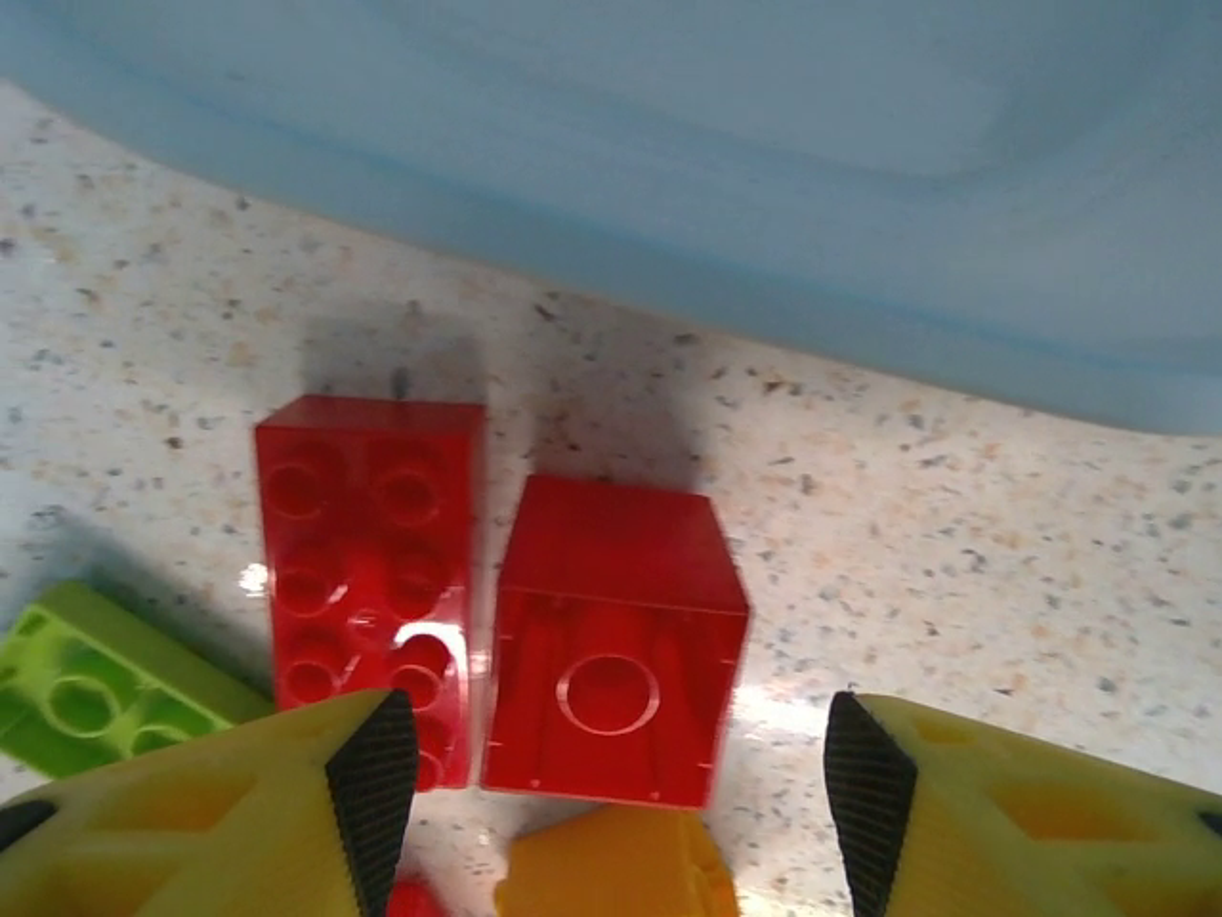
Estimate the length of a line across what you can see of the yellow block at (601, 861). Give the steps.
Real size ≈ 4.2 cm
Opposite edges: (510, 861), (720, 861)
Size in the image = 720 - 510 = 210 px
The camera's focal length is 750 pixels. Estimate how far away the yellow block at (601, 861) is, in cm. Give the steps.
Depth = focal length · real size / size in the image = 750 · 4.2 / 210 = 15.0 cm
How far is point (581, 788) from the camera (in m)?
0.099
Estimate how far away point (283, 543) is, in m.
0.112
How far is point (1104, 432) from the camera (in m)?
0.127
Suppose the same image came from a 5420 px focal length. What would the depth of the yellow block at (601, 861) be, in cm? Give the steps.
Depth = focal length · real size / size in the image = 5420 · 4.2 / 210 = 108.4 cm
